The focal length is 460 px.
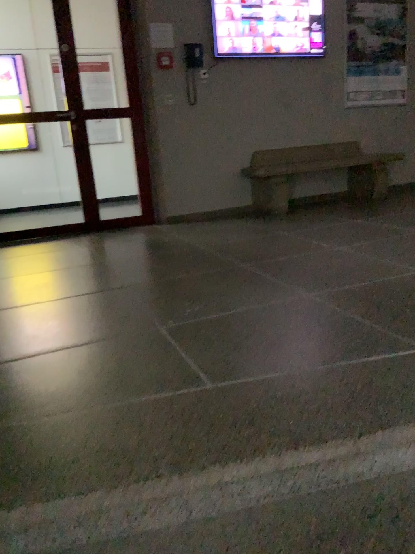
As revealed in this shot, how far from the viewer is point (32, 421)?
130 cm

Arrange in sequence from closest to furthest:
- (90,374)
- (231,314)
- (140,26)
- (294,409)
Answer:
(294,409)
(90,374)
(231,314)
(140,26)

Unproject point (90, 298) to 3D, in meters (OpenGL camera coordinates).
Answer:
(-0.59, -0.14, -2.34)

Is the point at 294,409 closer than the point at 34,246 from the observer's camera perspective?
Yes

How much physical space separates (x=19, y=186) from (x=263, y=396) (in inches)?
143

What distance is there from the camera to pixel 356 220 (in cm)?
386

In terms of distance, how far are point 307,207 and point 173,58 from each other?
6.37 feet

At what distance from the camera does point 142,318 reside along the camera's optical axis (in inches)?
79.5

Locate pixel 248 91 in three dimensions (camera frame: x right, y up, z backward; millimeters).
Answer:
(423, 1812, -4656)

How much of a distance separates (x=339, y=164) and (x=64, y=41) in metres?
2.75

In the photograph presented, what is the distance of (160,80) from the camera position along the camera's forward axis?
4312 mm

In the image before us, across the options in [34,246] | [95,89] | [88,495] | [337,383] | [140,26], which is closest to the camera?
[88,495]

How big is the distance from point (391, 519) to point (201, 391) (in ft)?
1.91

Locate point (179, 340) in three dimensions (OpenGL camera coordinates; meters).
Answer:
(-0.10, -0.26, -1.77)

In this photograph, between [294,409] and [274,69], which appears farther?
[274,69]

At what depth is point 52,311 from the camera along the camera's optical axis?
2.20 metres

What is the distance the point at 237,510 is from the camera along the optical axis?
1.14 meters

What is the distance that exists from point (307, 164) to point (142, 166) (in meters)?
1.60

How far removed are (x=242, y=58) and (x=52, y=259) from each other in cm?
278

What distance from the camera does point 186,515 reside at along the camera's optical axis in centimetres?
112

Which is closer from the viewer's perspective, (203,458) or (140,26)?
(203,458)

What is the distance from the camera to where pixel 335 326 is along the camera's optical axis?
1779 millimetres

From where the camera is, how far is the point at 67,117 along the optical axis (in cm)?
414
